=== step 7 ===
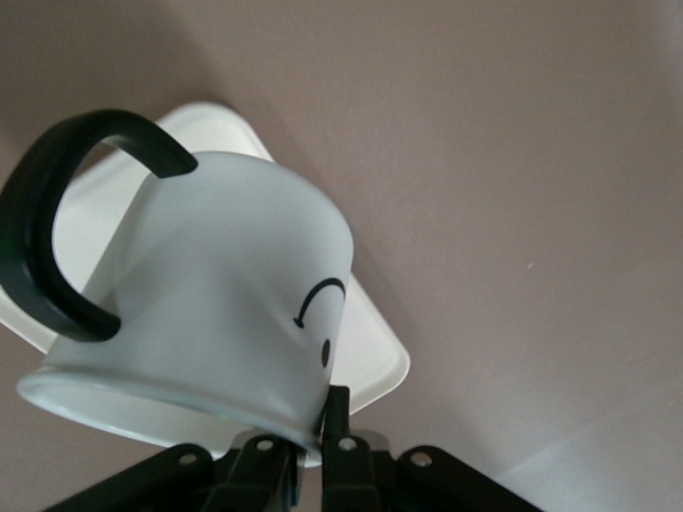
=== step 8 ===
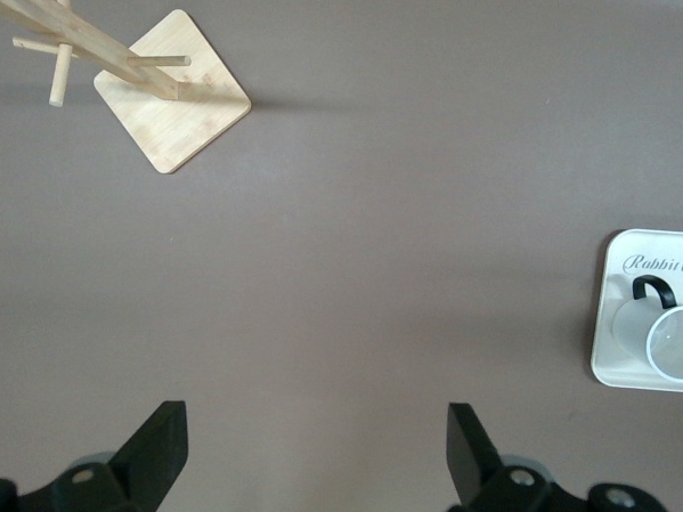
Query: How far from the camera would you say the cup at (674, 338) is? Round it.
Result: 22 inches
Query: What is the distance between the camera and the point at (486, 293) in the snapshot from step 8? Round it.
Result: 24 inches
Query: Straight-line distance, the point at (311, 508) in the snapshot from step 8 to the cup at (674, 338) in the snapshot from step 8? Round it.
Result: 22 inches
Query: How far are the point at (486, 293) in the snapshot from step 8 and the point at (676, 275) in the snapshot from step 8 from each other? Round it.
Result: 10 inches
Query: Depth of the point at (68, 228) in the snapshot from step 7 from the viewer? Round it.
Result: 11 inches
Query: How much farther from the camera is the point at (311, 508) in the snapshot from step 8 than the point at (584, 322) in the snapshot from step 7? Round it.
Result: 8 inches
